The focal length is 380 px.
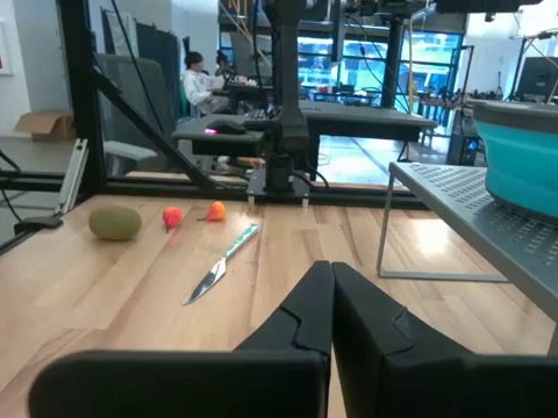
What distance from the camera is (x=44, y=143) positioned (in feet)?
13.73

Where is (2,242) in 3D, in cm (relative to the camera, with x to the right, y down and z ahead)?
(-41.2, 5.0, 58.3)

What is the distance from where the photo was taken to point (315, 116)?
1.08 m

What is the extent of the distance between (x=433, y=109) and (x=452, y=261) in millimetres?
4763

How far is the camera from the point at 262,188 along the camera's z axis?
0.77 metres

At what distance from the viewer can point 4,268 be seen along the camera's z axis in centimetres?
47.8

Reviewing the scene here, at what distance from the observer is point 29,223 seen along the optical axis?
1.952 feet

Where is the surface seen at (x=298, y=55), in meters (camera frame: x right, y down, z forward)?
(0.036, -0.284, 0.696)

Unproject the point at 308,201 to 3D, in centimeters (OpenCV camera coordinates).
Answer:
(6.1, -1.5, 76.3)

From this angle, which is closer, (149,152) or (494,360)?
(494,360)

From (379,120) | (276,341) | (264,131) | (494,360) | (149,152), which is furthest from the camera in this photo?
(149,152)

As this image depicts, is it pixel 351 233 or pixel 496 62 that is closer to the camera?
pixel 351 233

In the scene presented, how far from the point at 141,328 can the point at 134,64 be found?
1683mm

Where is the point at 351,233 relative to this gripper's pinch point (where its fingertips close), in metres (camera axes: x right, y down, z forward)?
(0.107, 0.023, 0.527)

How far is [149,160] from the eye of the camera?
1483 millimetres

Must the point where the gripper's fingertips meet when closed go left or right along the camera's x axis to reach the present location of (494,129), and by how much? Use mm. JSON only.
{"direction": "right", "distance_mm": 141}

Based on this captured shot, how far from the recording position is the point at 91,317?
39.5 cm

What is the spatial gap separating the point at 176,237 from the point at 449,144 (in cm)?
517.9

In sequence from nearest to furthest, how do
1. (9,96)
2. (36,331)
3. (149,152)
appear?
(36,331) → (149,152) → (9,96)

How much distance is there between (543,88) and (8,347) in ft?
14.40

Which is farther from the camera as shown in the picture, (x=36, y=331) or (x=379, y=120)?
(x=379, y=120)

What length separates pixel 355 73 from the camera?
3547 mm

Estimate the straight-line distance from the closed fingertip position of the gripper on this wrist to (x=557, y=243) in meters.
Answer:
0.21

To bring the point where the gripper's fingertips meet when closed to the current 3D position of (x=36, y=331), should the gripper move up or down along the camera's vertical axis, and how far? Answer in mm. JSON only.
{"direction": "down", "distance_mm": 98}

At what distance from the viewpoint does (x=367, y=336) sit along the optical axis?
6.5 cm

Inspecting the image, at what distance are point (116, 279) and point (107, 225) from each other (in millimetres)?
113

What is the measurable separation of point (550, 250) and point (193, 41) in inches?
210.87
